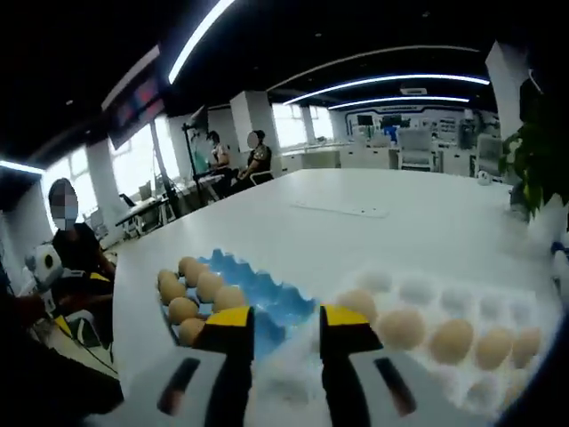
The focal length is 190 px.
### Of the spot at pixel (180, 240) and the spot at pixel (261, 211), which is a longer way from the camera?
(A) the spot at pixel (180, 240) (B) the spot at pixel (261, 211)
B

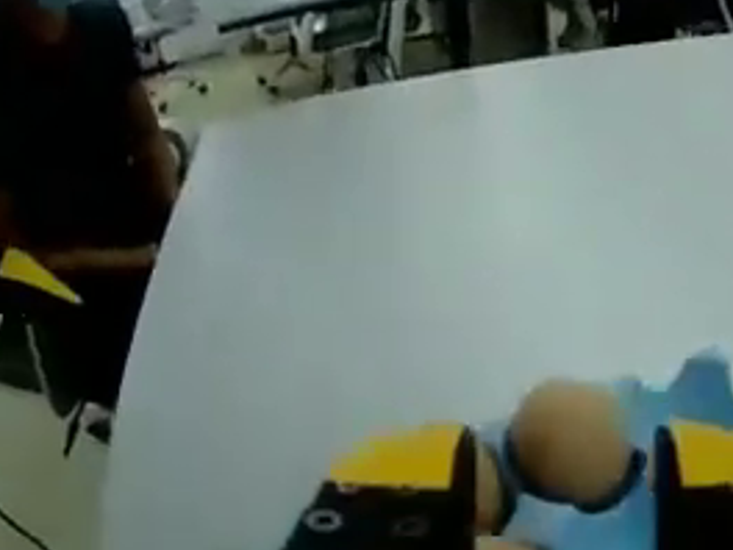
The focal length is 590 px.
### Of the spot at pixel (373, 65) and the spot at pixel (562, 129), which is a longer way from the camera?
(A) the spot at pixel (373, 65) (B) the spot at pixel (562, 129)
A

